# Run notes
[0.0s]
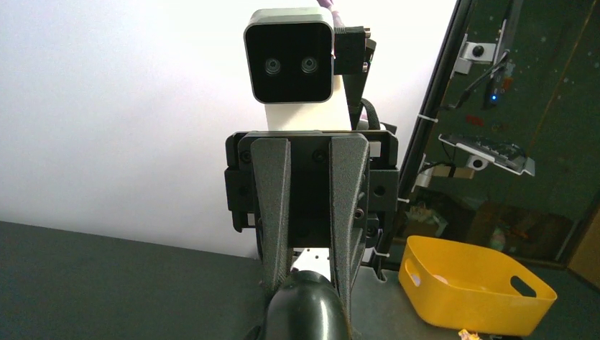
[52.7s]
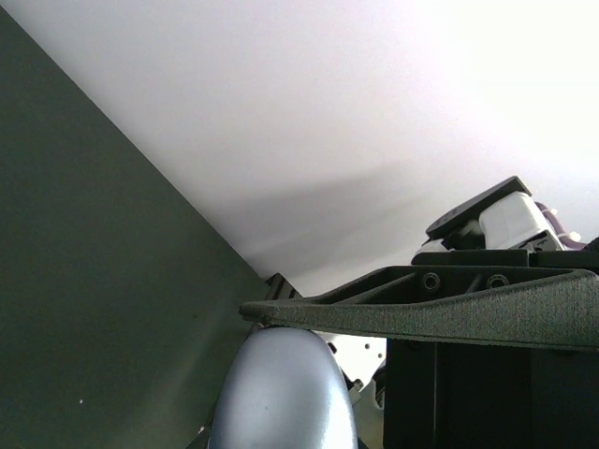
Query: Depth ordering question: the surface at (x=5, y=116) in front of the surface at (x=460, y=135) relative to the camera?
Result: yep
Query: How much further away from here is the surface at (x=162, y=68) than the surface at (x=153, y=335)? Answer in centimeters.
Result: ~18.0 centimetres
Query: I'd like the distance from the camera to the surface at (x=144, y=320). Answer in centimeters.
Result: ~46.7 centimetres
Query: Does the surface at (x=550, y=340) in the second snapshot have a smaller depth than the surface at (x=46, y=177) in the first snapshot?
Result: yep
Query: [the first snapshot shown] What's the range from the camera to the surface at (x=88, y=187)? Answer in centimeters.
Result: ~70.9 centimetres
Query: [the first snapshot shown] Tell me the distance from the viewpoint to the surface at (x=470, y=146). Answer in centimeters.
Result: ~64.9 centimetres
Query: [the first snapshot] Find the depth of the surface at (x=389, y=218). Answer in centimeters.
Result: ~19.6 centimetres
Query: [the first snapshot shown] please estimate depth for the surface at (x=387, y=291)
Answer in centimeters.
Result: ~74.7 centimetres
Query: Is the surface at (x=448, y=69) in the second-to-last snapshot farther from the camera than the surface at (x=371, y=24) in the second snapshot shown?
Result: yep
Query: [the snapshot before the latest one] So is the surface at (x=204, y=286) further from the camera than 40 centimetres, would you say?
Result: yep
